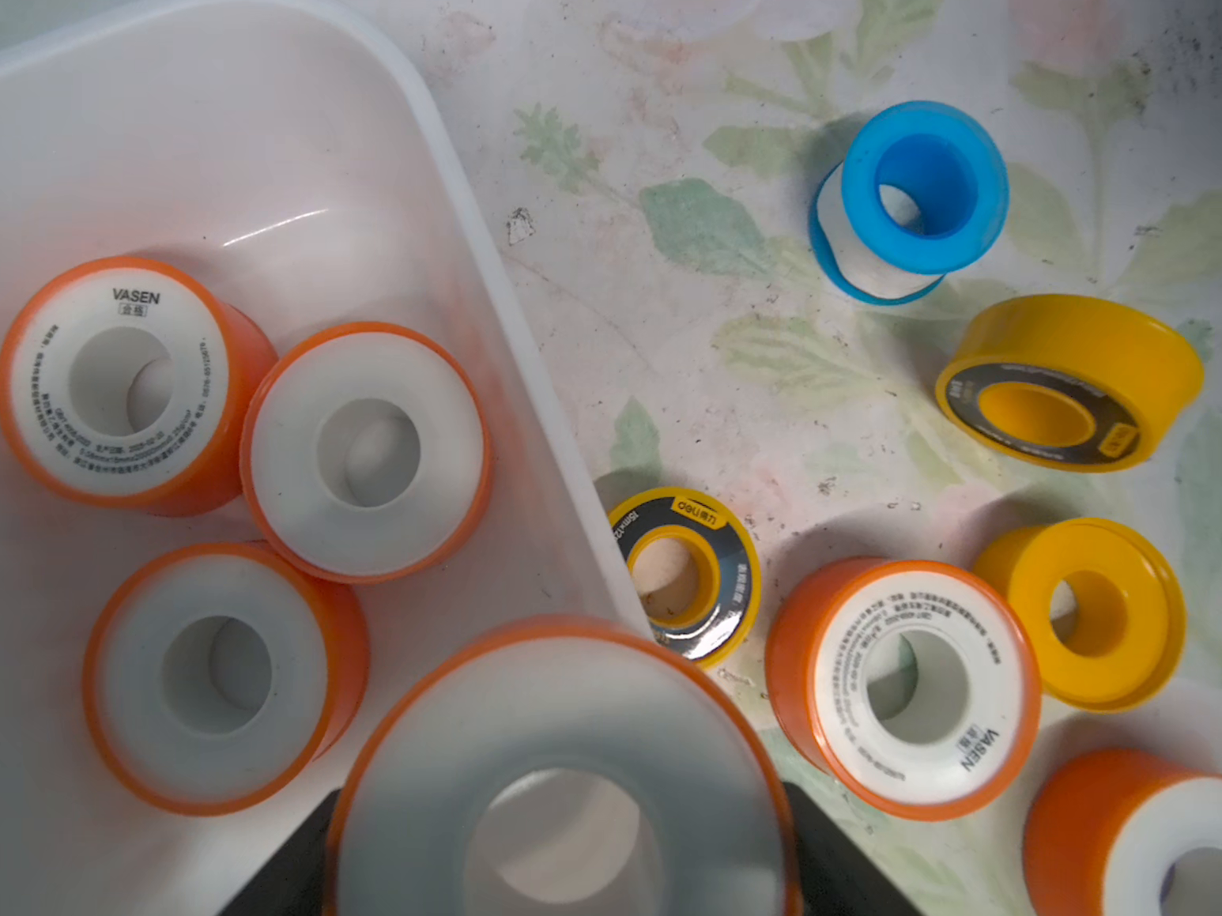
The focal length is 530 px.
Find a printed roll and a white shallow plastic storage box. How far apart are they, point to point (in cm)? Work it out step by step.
Printed roll: pixel (122, 317), depth ≈ 15.5 cm
White shallow plastic storage box: pixel (216, 133), depth ≈ 15.0 cm
Difference in the image plane ≈ 5.6 cm
Depth difference = 15.5 − 15.0 = 0.5 cm
Total distance = √(difference in the image plane² + depth difference²) = √(5.6² + 0.5²) = 5.6 cm
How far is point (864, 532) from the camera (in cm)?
18.5
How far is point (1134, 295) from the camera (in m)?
0.194
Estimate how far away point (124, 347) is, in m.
0.165
